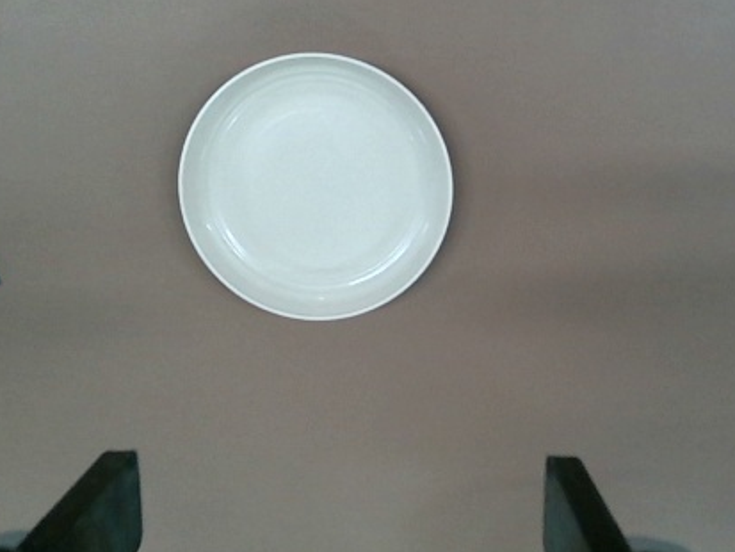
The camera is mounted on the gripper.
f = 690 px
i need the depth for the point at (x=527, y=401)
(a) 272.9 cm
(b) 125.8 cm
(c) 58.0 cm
(c) 58.0 cm
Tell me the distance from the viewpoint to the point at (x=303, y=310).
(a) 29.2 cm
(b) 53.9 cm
(b) 53.9 cm
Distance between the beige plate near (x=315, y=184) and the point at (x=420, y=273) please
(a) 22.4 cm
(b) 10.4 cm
(b) 10.4 cm
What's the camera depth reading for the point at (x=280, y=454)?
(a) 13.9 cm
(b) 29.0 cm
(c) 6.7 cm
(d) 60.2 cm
(d) 60.2 cm
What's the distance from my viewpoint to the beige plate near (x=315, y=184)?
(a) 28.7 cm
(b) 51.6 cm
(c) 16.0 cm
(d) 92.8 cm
(b) 51.6 cm
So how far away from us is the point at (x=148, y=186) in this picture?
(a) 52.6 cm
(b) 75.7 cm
(a) 52.6 cm
